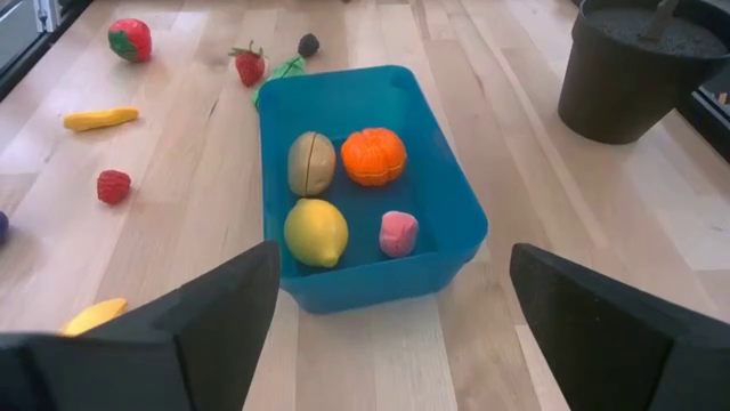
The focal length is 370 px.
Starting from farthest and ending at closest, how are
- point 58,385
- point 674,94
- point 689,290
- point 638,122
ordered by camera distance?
point 638,122, point 674,94, point 689,290, point 58,385

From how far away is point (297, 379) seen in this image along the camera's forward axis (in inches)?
8.83

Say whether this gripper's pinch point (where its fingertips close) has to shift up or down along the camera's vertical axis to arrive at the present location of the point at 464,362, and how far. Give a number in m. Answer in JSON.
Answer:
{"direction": "down", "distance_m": 0.079}

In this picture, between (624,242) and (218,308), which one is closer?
(218,308)

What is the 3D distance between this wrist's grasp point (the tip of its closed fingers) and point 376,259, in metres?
0.164

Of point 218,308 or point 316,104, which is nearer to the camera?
point 218,308

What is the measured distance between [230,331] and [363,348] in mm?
177

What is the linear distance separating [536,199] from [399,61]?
23.7 centimetres

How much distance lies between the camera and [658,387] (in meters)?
0.062

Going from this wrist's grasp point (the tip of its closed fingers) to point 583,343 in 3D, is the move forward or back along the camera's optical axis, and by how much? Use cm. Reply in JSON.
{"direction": "back", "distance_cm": 3.0}

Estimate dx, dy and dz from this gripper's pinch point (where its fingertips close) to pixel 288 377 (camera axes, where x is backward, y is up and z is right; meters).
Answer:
(-0.116, -0.086, -0.056)

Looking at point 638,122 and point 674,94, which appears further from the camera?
point 638,122

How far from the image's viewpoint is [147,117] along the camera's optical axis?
382mm

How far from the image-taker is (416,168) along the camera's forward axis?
1.049 ft

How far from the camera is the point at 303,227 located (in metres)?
0.246

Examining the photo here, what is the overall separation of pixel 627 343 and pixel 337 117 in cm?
29.9

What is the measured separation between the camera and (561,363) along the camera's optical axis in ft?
0.282

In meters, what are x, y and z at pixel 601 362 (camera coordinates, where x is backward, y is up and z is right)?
(-0.074, -0.031, 0.048)

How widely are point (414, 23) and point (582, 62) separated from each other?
10.04 inches

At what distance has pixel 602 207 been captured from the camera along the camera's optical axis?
30.8cm

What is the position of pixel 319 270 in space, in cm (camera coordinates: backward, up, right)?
(-26.3, -4.6, -3.0)

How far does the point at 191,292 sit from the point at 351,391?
0.178 metres

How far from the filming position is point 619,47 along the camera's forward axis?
28.1 centimetres

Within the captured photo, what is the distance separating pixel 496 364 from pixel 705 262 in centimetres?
18.7

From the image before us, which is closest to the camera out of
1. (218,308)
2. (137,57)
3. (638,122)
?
(218,308)

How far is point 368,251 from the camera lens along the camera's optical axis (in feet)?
0.905

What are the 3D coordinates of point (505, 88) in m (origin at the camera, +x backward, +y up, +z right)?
(-0.412, 0.129, 0.159)
